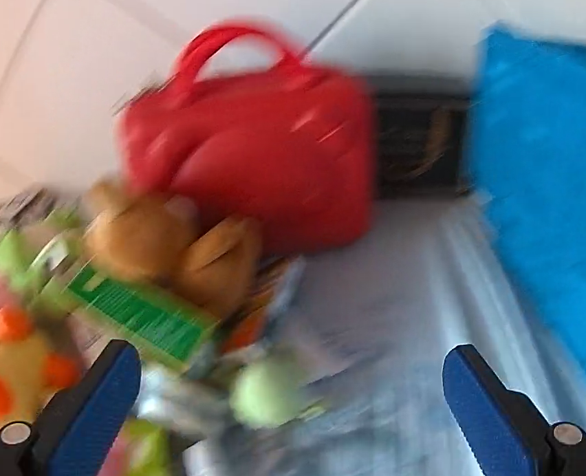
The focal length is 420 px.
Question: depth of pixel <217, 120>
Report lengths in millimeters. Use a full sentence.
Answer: The range from the camera to pixel <217, 120> is 423 mm.

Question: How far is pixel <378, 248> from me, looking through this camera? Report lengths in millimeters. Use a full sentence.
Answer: The estimated depth of pixel <378, 248> from the camera is 562 mm.

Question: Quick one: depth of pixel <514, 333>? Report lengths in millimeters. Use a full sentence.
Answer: The z-distance from the camera to pixel <514, 333> is 429 mm.

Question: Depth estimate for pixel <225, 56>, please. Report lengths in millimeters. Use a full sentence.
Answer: The scene depth at pixel <225, 56> is 661 mm.

